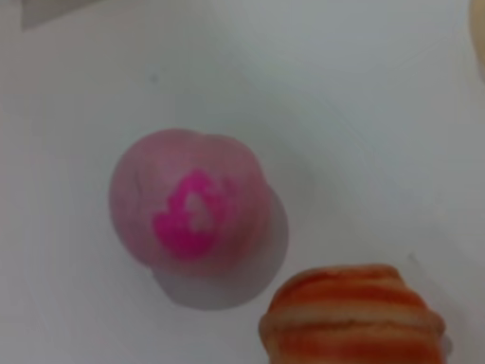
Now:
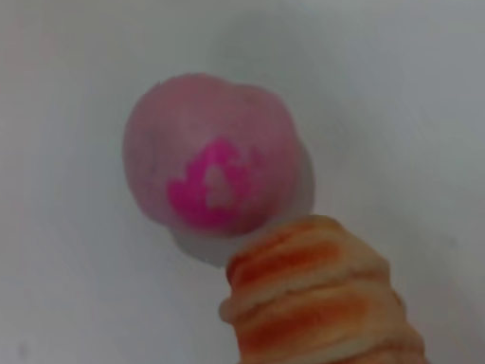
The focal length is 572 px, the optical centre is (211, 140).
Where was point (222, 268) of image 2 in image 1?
[211, 310]
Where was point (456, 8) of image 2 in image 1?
[390, 61]
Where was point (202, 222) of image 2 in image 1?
[186, 248]
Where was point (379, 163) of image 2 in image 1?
[343, 195]
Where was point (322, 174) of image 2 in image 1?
[294, 212]
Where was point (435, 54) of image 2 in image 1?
[378, 99]
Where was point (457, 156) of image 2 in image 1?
[410, 180]
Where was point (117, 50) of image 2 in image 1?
[101, 132]
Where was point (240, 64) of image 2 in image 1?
[211, 129]
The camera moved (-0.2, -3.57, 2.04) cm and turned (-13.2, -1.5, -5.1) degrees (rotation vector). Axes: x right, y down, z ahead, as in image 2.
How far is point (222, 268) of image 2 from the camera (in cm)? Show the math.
In image 1: (211, 310)
Lens distortion: small
Without the rotation = (211, 310) rotated by (13.2, 1.5, 5.1) degrees = (217, 174)
Shift in y = 174 - 268 = -94 px
Pixels from centre = 174 - 140 = 34 px
Depth = (focal length × move down - pixels from centre × move ahead) / shift = (572 × (-3.57) - 34 × 2.04) / (-94) = (-2042.04 - 69.36) / (-94) = -2111.4 / (-94) = 22.5 cm
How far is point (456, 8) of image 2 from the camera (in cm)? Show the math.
In image 1: (390, 61)
Lens distortion: small
Without the rotation = (390, 61) rotated by (13.2, 1.5, 5.1) degrees = (431, -63)
Shift in y = -63 - 8 = -71 px
Pixels from centre = -63 - 140 = -203 px
Depth = (focal length × move down - pixels from centre × move ahead) / shift = (572 × (-3.57) - (-203) × 2.04) / (-71) = (-2042.04 - (-414.12)) / (-71) = -1627.92 / (-71) = 22.9 cm
